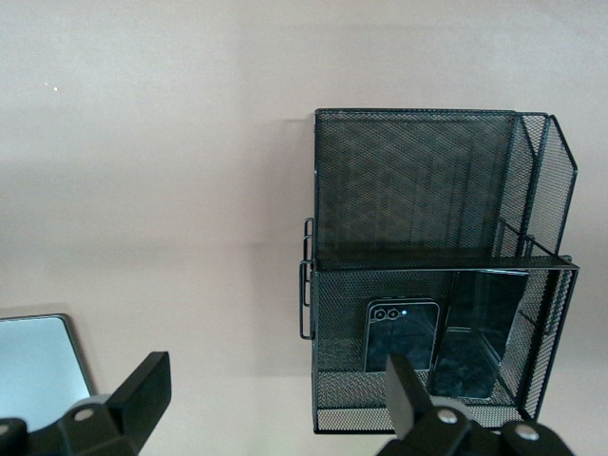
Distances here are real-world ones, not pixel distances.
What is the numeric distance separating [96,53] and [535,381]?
0.607 metres

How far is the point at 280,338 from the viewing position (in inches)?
21.06

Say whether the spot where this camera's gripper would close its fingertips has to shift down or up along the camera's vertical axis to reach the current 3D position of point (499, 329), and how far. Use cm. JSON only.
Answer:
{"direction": "down", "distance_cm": 4.2}

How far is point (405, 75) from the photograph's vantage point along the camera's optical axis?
1.383ft

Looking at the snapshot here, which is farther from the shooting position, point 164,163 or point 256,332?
point 256,332

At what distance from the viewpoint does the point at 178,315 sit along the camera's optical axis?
20.47 inches

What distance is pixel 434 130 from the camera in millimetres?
439

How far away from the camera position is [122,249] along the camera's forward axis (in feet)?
1.591

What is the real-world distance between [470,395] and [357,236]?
0.224 m

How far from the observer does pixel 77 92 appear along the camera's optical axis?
0.421 m

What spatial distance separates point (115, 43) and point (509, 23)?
1.444 ft

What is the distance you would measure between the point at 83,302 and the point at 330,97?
0.434 metres

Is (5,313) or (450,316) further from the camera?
(5,313)

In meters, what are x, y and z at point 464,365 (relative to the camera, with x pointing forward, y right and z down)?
(0.387, 0.167, 0.144)

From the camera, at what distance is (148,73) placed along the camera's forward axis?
0.416m

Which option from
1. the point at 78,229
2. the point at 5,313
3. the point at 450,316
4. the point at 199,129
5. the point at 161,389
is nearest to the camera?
the point at 161,389

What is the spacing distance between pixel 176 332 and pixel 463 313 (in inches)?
15.26

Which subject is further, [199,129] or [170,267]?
[170,267]

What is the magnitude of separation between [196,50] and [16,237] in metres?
0.339

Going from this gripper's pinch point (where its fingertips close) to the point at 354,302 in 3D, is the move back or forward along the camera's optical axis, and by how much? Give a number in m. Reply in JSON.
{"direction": "forward", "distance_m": 0.196}

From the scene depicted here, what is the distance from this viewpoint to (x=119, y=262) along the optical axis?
0.492 meters

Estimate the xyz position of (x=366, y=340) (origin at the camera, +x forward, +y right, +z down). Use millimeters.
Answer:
(370, 60, 112)

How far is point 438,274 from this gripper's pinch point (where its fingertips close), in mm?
239

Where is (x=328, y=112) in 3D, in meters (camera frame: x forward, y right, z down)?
(0.429, 0.026, -0.137)

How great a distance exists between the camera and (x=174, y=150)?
44.5 cm

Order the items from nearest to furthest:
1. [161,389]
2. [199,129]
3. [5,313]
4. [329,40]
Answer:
[161,389]
[329,40]
[199,129]
[5,313]

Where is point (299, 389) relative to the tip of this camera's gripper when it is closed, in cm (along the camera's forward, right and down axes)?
(40.3, 0.1, 18.7)
